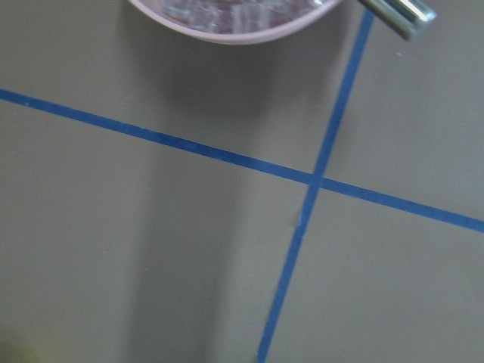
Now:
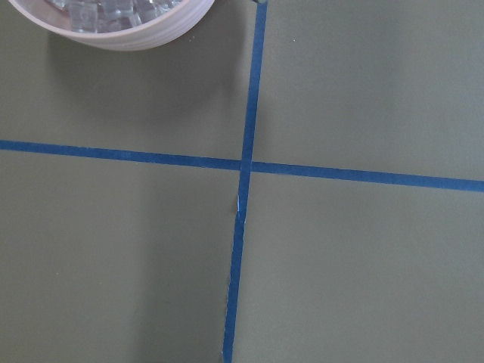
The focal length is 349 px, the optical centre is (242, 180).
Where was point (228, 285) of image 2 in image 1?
[275, 294]
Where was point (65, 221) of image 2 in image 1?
[118, 202]
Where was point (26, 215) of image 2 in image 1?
[78, 188]
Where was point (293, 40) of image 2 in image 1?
[395, 53]
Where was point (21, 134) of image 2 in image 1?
[80, 101]
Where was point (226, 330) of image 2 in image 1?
[265, 334]
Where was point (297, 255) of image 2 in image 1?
[349, 278]
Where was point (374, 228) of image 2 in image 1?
[433, 267]
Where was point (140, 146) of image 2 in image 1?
[207, 139]
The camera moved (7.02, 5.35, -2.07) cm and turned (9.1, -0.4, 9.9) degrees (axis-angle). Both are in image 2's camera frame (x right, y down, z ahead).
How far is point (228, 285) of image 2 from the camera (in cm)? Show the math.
Match in image 1: (275, 294)
Lens distortion: small
Corrected for the turn = (275, 294) rotated by (-9.1, 0.4, -9.9) degrees = (305, 351)
Parallax in x = 305 − 228 = 77 px
Pixels from centre = 305 − 242 = 63 px
Depth = (focal length × move right − pixels from centre × move ahead) ÷ parallax = (349 × 7.02 − 63 × (-2.07)) ÷ 77 = (2449.98 − (-130.41)) ÷ 77 = 2580.39 ÷ 77 = 33.5 cm
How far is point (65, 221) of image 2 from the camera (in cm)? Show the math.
Match in image 1: (118, 202)
Lens distortion: small
Corrected for the turn = (118, 202) rotated by (-9.1, 0.4, -9.9) degrees = (128, 280)
Parallax in x = 128 − 65 = 63 px
Pixels from centre = 128 − 242 = -114 px
Depth = (focal length × move right − pixels from centre × move ahead) ÷ parallax = (349 × 7.02 − (-114) × (-2.07)) ÷ 63 = (2449.98 − 235.98) ÷ 63 = 2214 ÷ 63 = 35.1 cm
